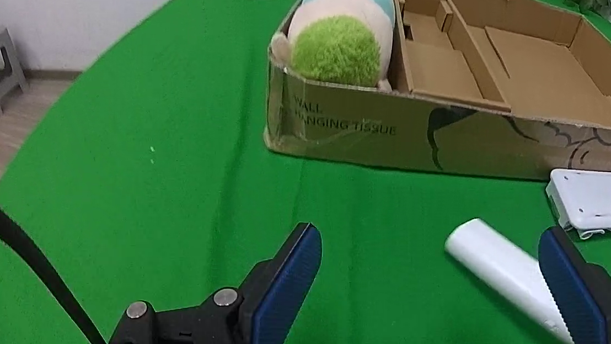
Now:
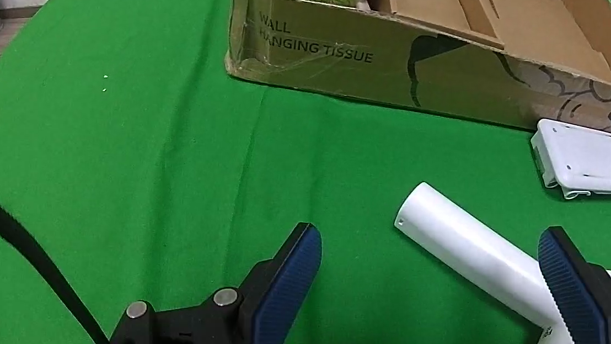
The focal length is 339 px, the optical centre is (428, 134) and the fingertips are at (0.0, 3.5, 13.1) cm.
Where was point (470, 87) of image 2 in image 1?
[484, 148]
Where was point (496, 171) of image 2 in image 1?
[515, 221]
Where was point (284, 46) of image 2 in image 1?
[318, 124]
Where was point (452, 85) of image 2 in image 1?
[468, 149]
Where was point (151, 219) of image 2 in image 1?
[208, 278]
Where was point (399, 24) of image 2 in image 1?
[416, 100]
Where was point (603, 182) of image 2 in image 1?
out of view
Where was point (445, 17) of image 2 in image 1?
[457, 87]
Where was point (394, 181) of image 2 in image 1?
[423, 239]
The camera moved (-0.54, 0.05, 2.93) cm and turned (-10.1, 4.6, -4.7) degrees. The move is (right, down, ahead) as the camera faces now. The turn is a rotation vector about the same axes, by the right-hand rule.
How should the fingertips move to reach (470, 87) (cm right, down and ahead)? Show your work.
In image 1: (484, 148)
Lens distortion: small
With the camera's turn undone = (484, 148) rotated by (10.1, -4.6, 4.7) degrees = (458, 92)
Parallax in x = 458 - 470 = -12 px
Pixels from centre = 458 - 428 = 30 px
Depth = (focal length × move right - pixels from centre × move ahead) / parallax = (339 × (-0.54) - 30 × 2.93) / (-12) = (-183.06 - 87.9) / (-12) = -270.96 / (-12) = 22.6 cm
Right of the camera = (x - centre x) × depth / focal length = (470 - 428) × 22.6 / 339 = 2.8 cm
Down from the camera = (y - centre y) × depth / focal length = (87 - 134) × 22.6 / 339 = -3.1 cm
From the fingertips = (right, down, depth) - fingertips = (2.8, -3.1, 22.6) - (0.0, 3.5, 13.1) = (2.8, -6.6, 9.5) cm
Would closing now pinch that exact spot? no
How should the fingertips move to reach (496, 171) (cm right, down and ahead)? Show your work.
In image 1: (515, 221)
Lens distortion: too large to triangulate
Depth by eye ≈ 23.8 cm
Right of the camera = (x - centre x) × depth / focal length = (496 - 428) × 23.8 / 339 = 4.8 cm
Down from the camera = (y - centre y) × depth / focal length = (171 - 134) × 23.8 / 339 = 2.6 cm
From the fingertips = (right, down, depth) - fingertips = (4.8, 2.6, 23.8) - (0.0, 3.5, 13.1) = (4.8, -0.9, 10.7) cm
Would closing now pinch that exact spot? no
